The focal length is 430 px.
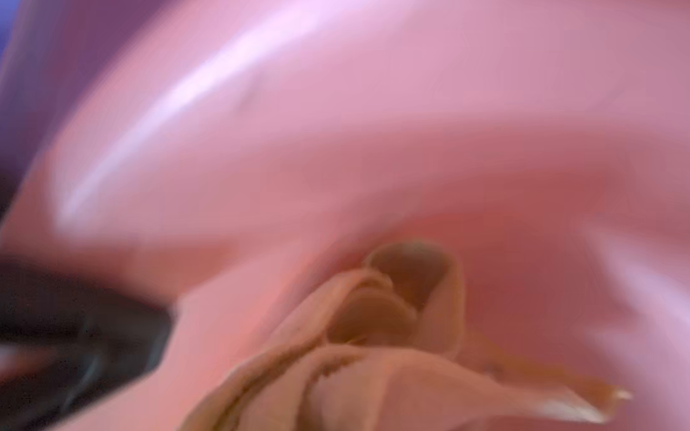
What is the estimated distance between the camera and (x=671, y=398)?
0.129 metres

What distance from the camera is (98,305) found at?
0.191ft

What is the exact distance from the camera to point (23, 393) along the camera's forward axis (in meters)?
0.057

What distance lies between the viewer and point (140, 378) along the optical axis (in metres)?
0.073

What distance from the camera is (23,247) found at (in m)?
0.057

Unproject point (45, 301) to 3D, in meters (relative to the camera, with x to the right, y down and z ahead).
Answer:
(-0.042, 0.011, 0.051)

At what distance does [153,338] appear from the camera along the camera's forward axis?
70 mm

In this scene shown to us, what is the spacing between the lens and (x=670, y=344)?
4.86 inches

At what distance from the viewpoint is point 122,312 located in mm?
62

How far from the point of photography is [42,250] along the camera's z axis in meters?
0.059
